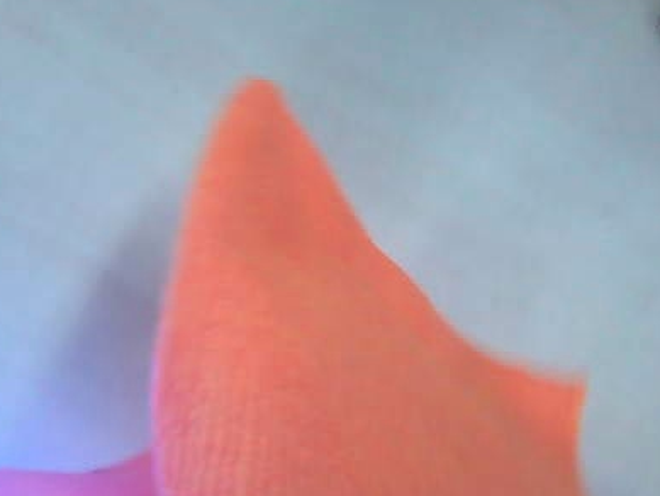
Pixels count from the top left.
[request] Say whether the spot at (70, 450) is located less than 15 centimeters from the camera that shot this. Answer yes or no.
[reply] No
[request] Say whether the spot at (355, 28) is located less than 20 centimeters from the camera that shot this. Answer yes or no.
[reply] No
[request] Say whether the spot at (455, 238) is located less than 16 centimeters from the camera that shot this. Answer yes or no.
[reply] No
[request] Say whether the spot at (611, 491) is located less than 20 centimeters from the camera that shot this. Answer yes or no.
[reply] No
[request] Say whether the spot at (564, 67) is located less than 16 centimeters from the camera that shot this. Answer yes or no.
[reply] No
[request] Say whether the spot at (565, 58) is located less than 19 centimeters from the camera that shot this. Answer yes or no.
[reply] No
